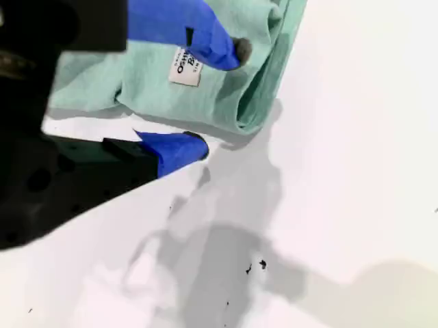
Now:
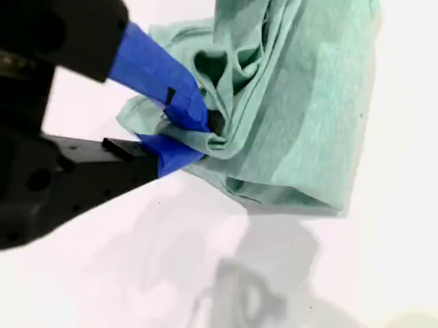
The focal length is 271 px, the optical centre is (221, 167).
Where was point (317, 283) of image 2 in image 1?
[182, 218]
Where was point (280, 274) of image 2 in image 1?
[157, 211]
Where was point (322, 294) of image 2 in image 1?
[185, 228]
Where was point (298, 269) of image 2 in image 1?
[170, 205]
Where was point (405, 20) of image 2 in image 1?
out of view
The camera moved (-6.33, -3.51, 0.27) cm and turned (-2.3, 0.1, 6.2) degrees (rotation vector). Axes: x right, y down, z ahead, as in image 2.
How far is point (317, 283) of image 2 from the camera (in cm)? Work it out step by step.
Match in image 1: (182, 218)
Lens distortion: small
Corrected for the turn = (182, 218) rotated by (2.3, -0.1, -6.2) degrees = (187, 211)
Disparity in x = 187 − 317 = -130 px
Pixels from centre = 187 − 221 = -34 px
Depth = (focal length × move right − pixels from centre × move ahead) ÷ disparity = (271 × (-6.33) − (-34) × 0.27) ÷ (-130) = (-1715.43 − (-9.18)) ÷ (-130) = -1706.25 ÷ (-130) = 13.1 cm
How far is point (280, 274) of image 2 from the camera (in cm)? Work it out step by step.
Match in image 1: (157, 211)
Lens distortion: small
Corrected for the turn = (157, 211) rotated by (2.3, -0.1, -6.2) degrees = (161, 207)
Disparity in x = 161 − 280 = -119 px
Pixels from centre = 161 − 221 = -60 px
Depth = (focal length × move right − pixels from centre × move ahead) ÷ disparity = (271 × (-6.33) − (-60) × 0.27) ÷ (-119) = (-1715.43 − (-16.2)) ÷ (-119) = -1699.23 ÷ (-119) = 14.3 cm
